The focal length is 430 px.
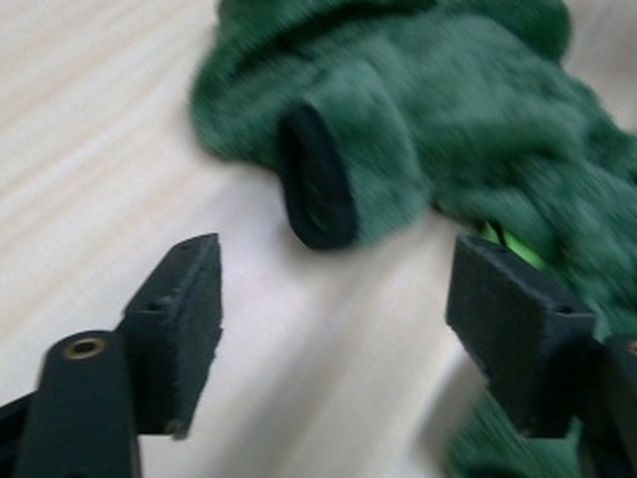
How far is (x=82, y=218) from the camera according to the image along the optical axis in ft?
0.570

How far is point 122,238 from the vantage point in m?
0.171

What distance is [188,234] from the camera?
17.4 centimetres

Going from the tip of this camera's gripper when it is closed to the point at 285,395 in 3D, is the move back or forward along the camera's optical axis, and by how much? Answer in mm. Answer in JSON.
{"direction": "forward", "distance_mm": 34}

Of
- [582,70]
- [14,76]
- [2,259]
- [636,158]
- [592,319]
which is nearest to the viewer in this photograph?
[592,319]

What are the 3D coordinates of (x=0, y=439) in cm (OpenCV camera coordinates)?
(-4.6, 2.9, 6.0)

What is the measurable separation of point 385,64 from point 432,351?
116 mm

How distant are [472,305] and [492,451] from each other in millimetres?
55

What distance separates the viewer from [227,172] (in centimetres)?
19.1

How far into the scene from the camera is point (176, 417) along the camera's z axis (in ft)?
0.232

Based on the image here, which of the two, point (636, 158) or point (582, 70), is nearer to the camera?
point (636, 158)

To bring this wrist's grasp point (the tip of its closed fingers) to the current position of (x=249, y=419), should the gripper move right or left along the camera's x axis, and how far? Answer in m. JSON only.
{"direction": "left", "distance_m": 0.027}

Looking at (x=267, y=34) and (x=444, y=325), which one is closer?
(x=444, y=325)

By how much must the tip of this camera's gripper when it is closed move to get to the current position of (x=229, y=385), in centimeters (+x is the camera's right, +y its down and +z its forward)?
(-3.5, 4.3, 3.4)

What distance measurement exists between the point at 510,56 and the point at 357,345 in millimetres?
141

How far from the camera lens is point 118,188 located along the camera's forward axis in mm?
182

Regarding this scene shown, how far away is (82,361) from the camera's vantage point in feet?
0.201

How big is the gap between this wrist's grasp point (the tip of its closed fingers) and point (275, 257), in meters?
0.063

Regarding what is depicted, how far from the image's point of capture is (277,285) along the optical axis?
16.7 centimetres

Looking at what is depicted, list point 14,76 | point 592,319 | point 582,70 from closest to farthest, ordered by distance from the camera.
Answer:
point 592,319 → point 14,76 → point 582,70

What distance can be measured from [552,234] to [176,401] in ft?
0.494

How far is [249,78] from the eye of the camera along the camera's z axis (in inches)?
7.80

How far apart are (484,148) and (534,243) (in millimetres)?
41

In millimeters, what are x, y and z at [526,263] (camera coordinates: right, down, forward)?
(41, 5, 86)

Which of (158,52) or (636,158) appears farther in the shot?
(158,52)

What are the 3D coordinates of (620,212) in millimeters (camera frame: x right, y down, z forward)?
(110, -10, 163)
